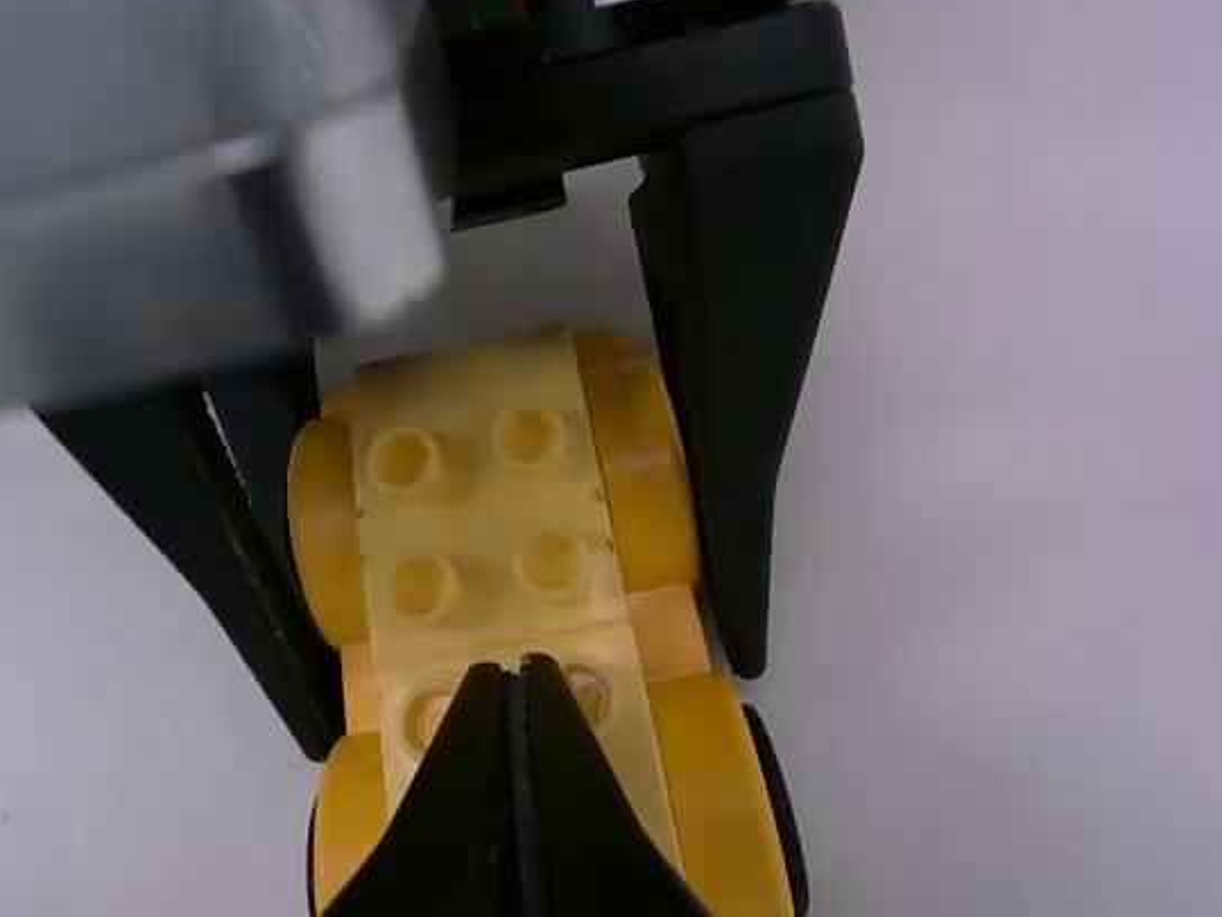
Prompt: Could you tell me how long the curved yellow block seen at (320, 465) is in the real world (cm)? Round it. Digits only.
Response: 3

